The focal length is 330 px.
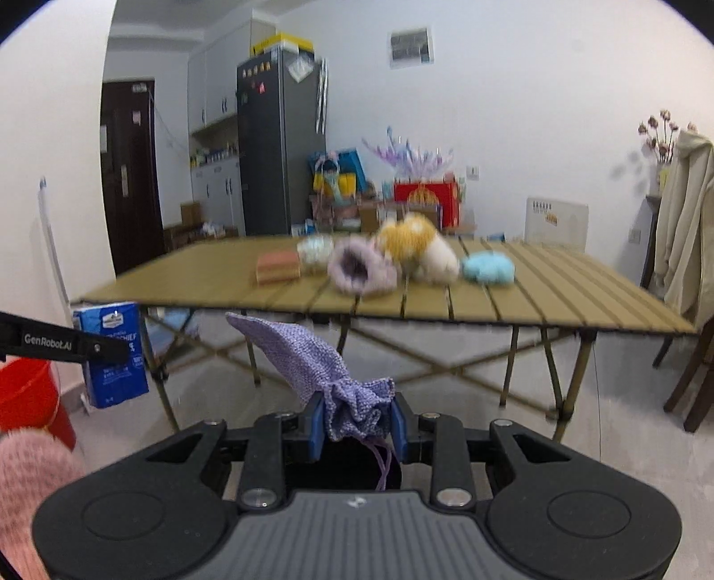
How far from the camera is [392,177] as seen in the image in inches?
90.68

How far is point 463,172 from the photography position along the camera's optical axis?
207.8 centimetres

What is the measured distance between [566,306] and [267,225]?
8.043ft

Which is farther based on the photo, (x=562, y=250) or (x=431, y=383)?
(x=431, y=383)

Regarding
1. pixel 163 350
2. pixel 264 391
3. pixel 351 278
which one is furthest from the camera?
pixel 163 350

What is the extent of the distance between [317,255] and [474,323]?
0.276m

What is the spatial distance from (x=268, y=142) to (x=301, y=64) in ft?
2.453

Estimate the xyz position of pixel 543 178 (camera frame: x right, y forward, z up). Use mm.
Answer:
(1219, 1794, 950)

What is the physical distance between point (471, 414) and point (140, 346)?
919mm

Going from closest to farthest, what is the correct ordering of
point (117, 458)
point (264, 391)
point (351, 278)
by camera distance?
1. point (351, 278)
2. point (117, 458)
3. point (264, 391)

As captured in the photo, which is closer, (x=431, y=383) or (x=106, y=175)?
(x=431, y=383)

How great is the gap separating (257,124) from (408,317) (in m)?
2.518

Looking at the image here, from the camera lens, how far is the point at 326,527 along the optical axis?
0.048 m

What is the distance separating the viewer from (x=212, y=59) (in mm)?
2419

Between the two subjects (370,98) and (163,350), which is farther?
(370,98)

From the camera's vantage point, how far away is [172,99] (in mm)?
2657

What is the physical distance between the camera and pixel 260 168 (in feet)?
7.661

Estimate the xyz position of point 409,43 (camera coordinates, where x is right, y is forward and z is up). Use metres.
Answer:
(0.384, 1.816, 2.111)

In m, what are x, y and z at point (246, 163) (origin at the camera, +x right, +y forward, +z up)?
(-0.923, 2.390, 1.310)

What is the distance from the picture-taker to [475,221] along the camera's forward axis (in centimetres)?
216.5

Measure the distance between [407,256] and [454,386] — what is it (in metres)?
0.727

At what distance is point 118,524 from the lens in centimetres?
3.9

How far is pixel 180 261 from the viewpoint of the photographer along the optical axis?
0.766 metres
